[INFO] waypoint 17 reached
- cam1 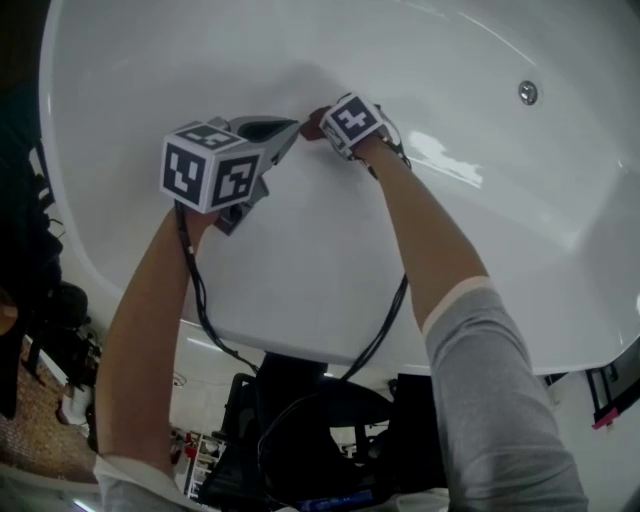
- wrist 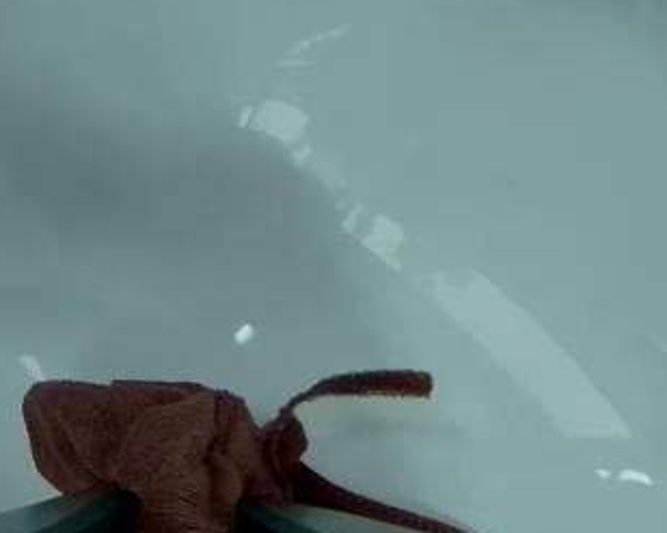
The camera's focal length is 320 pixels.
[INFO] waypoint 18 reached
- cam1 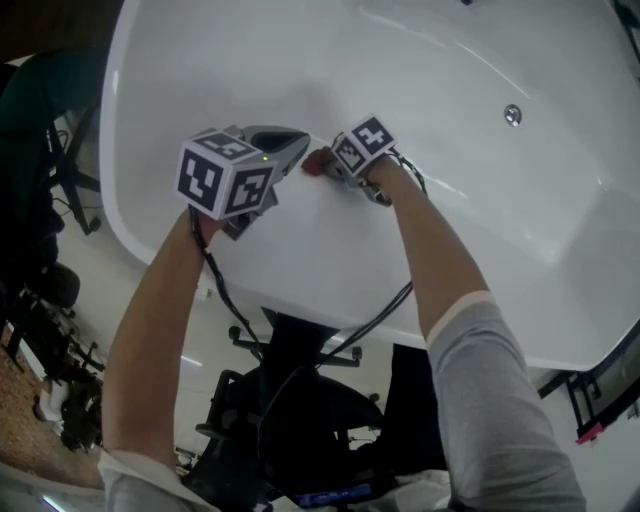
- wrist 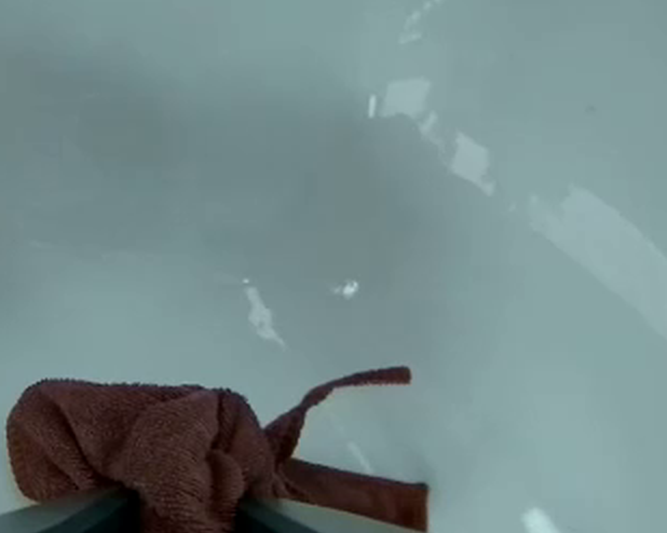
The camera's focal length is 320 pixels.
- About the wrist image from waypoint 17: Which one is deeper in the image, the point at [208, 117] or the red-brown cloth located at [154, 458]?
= point at [208, 117]
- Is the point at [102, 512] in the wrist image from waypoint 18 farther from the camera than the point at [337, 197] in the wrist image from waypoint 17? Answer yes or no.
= no
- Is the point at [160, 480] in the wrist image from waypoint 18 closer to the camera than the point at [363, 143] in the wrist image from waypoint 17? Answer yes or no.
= yes
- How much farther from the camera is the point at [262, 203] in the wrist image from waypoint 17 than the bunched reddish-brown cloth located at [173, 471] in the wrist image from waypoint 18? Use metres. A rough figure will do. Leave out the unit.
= 0.07
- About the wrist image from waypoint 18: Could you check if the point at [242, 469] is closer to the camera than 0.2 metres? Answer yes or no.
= yes
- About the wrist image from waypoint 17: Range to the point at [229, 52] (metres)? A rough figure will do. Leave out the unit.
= 0.14
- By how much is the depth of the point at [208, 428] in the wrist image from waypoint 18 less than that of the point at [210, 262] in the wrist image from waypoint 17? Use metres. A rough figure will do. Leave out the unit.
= 0.05
